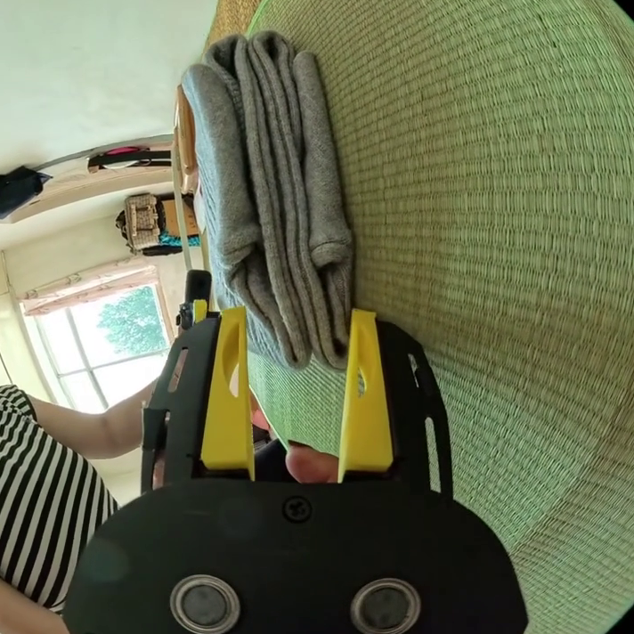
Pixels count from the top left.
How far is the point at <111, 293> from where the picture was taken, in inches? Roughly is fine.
104
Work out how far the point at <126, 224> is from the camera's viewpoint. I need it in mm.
1957
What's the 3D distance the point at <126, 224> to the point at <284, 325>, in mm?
2716
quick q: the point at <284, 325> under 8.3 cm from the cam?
No
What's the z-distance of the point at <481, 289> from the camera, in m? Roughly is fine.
0.11
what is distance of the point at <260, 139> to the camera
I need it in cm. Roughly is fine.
17
